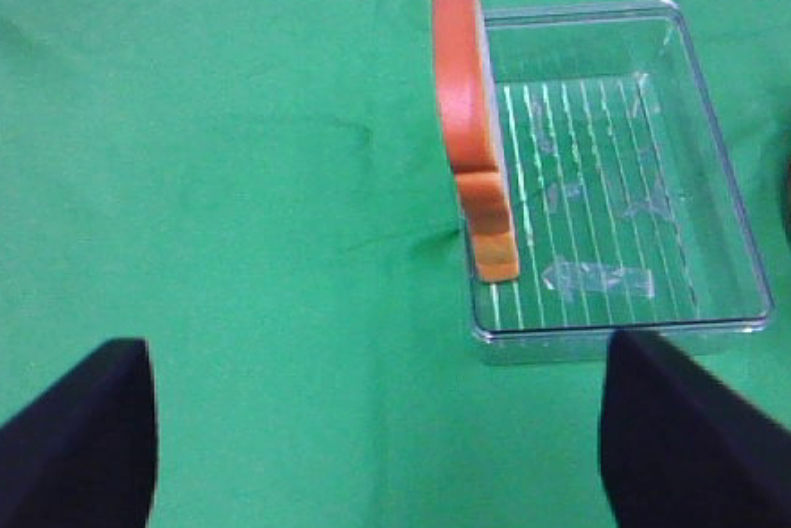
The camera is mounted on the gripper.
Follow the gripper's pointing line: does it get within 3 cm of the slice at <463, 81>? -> nope
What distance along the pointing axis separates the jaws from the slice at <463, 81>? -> 25.0 cm
